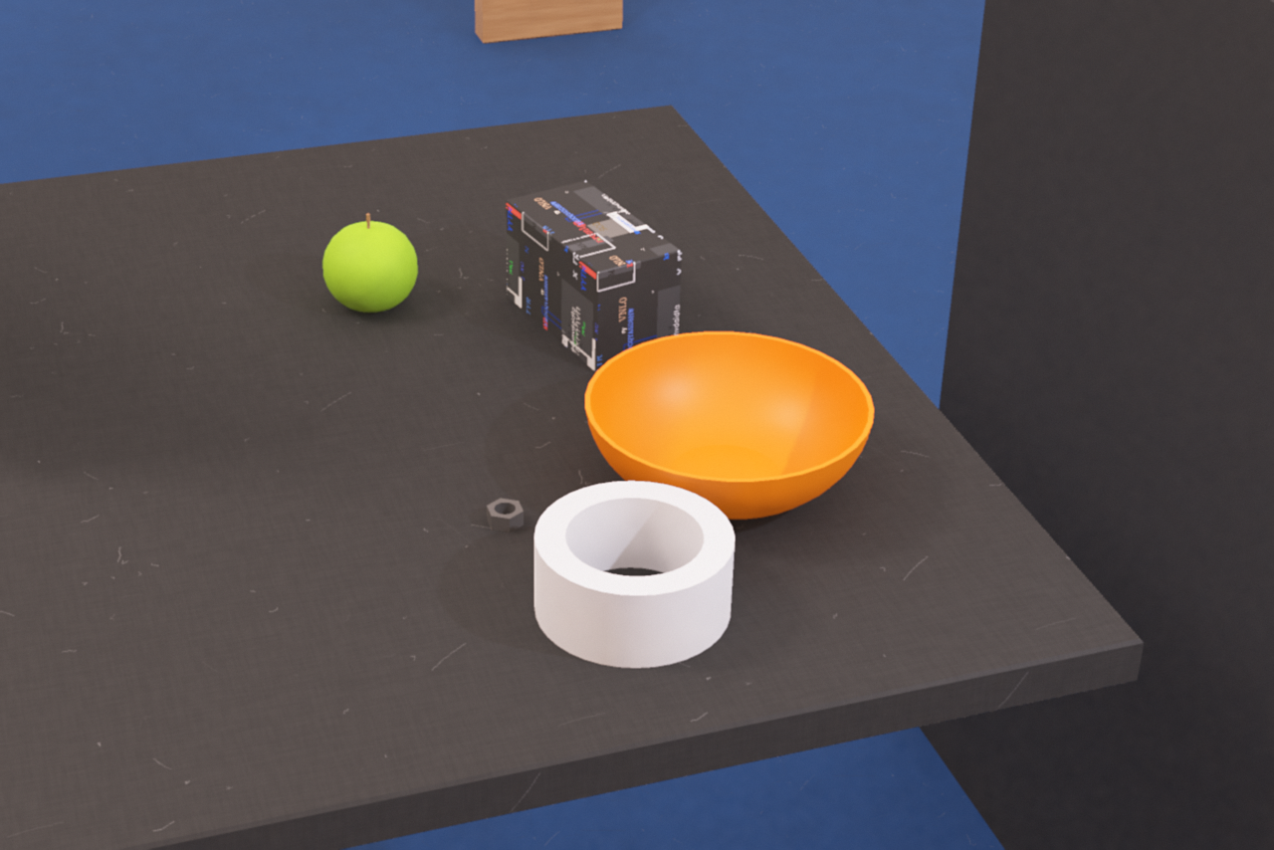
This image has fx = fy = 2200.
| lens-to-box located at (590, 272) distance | 1.4 m. |
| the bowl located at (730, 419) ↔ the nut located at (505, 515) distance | 0.2 m. |
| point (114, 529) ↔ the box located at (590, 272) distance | 0.3 m. |
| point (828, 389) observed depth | 1.4 m. |
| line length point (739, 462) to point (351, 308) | 0.3 m. |
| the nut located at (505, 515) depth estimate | 1.3 m. |
